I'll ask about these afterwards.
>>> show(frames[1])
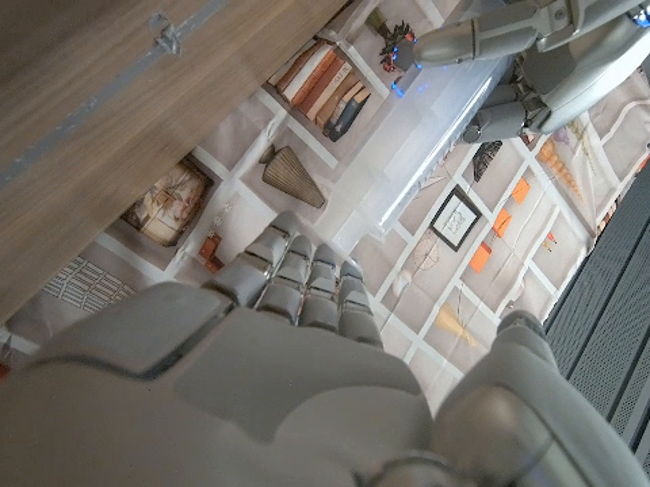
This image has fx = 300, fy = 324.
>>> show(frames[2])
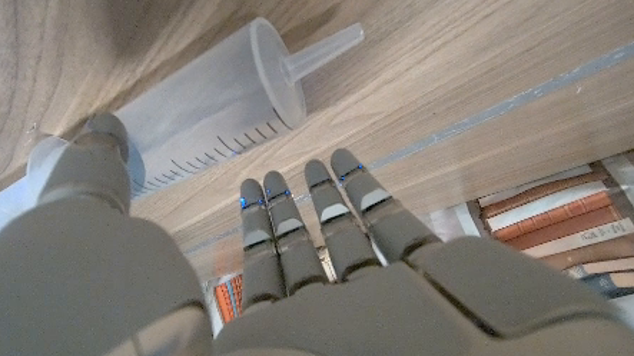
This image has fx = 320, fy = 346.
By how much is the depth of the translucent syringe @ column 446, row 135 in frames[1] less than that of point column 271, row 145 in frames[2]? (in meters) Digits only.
0.078
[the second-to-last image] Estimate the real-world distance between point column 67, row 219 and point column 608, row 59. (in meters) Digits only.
0.531
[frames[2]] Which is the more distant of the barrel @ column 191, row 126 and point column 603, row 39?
point column 603, row 39
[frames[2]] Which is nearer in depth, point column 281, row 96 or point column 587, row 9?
point column 281, row 96
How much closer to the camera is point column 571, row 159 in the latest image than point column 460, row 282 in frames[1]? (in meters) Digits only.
0.240
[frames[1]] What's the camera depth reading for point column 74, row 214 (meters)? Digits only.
0.394
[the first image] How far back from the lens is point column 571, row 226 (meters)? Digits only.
0.745
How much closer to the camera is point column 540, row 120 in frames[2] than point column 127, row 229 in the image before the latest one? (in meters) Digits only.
0.206
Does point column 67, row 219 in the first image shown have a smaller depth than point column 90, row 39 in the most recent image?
no
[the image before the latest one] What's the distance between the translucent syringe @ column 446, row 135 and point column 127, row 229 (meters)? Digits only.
0.519
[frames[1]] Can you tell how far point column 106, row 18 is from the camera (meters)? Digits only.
0.225
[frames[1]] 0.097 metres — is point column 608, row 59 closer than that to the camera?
no
